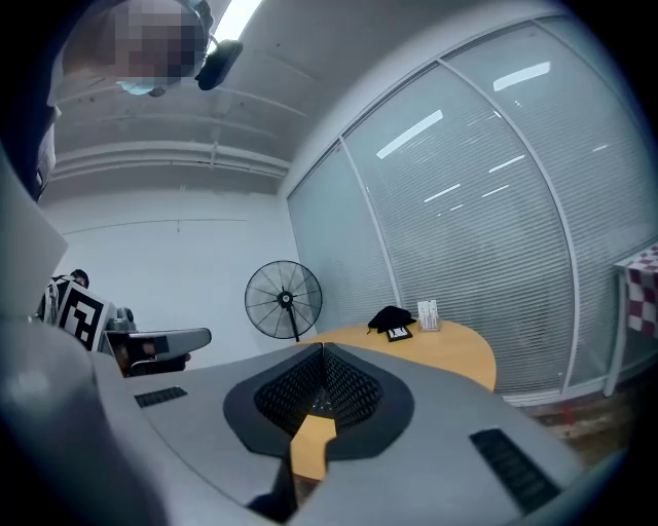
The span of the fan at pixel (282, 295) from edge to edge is 74.6 centimeters.
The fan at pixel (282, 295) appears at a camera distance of 149.8 centimeters.
